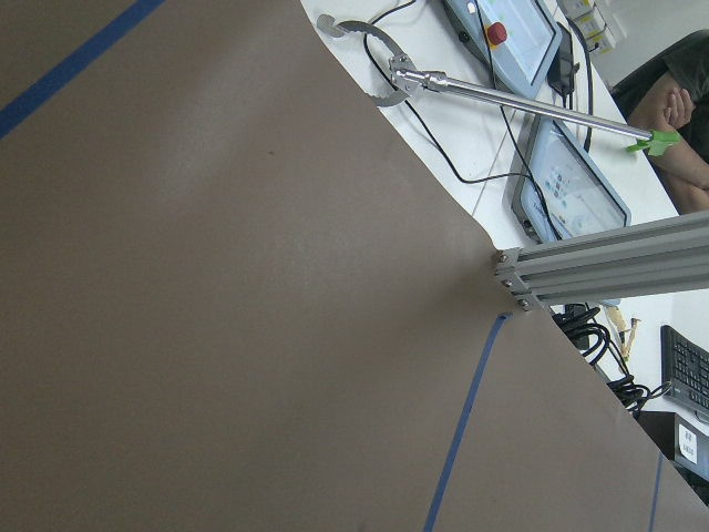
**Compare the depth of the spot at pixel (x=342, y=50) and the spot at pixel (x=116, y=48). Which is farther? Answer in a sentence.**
Between the spot at pixel (x=342, y=50) and the spot at pixel (x=116, y=48), the more distant from the lens is the spot at pixel (x=342, y=50).

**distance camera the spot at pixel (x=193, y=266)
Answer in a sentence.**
The camera sees the spot at pixel (x=193, y=266) at a depth of 32.1 centimetres.

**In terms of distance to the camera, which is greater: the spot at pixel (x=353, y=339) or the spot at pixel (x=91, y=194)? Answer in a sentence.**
Checking the spot at pixel (x=353, y=339) against the spot at pixel (x=91, y=194), the farther from the camera turns out to be the spot at pixel (x=353, y=339).

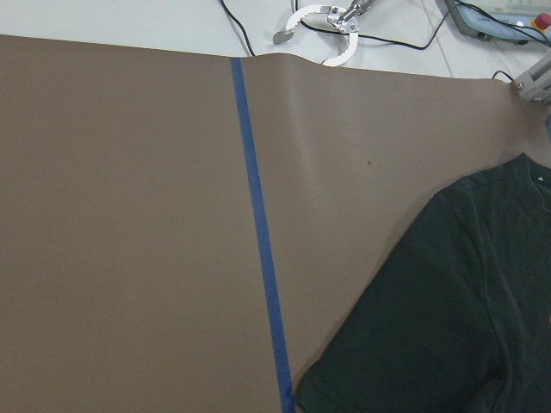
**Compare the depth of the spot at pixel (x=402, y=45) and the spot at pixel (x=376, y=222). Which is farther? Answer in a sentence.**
Between the spot at pixel (x=402, y=45) and the spot at pixel (x=376, y=222), the more distant from the lens is the spot at pixel (x=402, y=45).

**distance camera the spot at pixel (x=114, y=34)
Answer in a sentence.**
The camera sees the spot at pixel (x=114, y=34) at a depth of 48.0 centimetres.

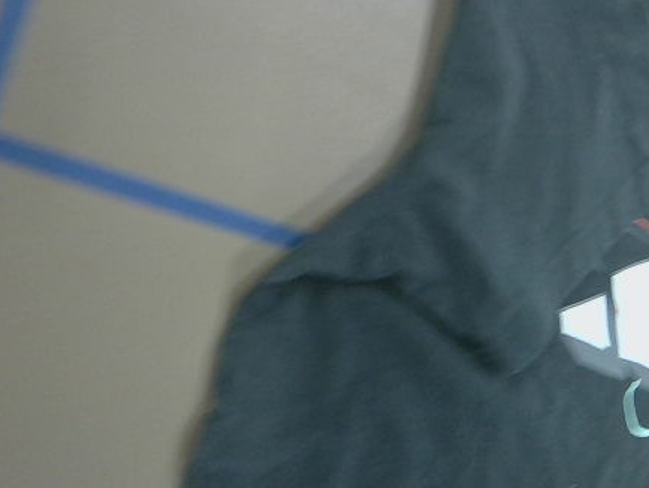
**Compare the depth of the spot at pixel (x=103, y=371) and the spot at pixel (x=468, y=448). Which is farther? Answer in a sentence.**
Between the spot at pixel (x=103, y=371) and the spot at pixel (x=468, y=448), the more distant from the lens is the spot at pixel (x=468, y=448).

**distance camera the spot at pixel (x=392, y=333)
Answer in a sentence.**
The camera sees the spot at pixel (x=392, y=333) at a depth of 33.2 centimetres.

